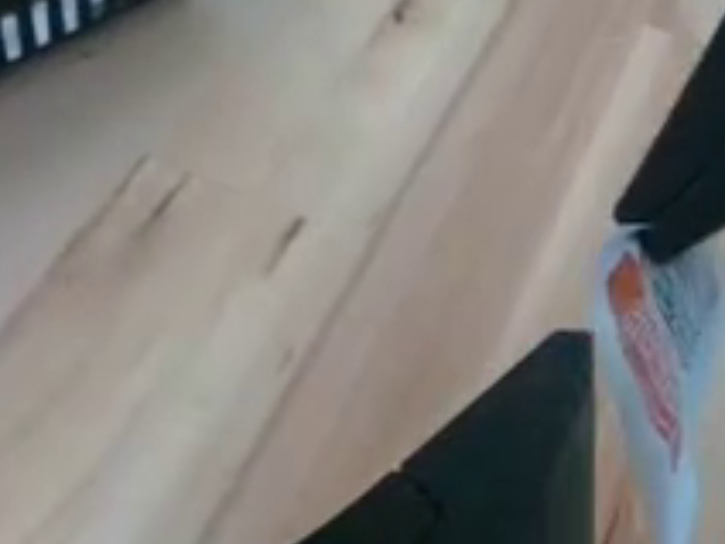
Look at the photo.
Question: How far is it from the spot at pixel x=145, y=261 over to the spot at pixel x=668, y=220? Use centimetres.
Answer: 14 centimetres

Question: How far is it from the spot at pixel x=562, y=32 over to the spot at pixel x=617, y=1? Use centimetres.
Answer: 2 centimetres

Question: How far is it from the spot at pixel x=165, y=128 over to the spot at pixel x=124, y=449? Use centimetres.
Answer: 8 centimetres

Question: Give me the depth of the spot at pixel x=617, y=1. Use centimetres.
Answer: 29 centimetres

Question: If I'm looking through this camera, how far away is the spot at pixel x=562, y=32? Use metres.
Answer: 0.28 metres

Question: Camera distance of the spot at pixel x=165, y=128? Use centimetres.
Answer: 26 centimetres

